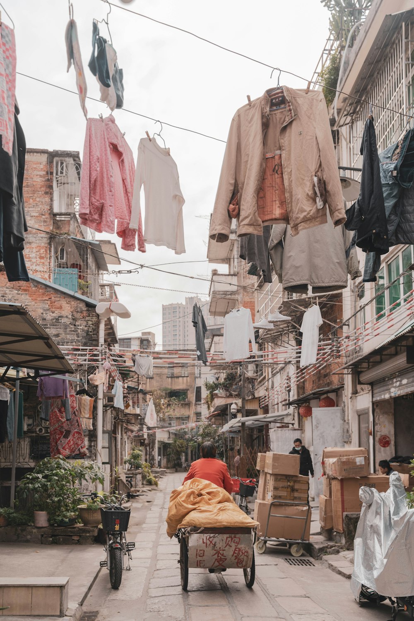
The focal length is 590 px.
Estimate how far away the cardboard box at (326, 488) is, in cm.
1043.0
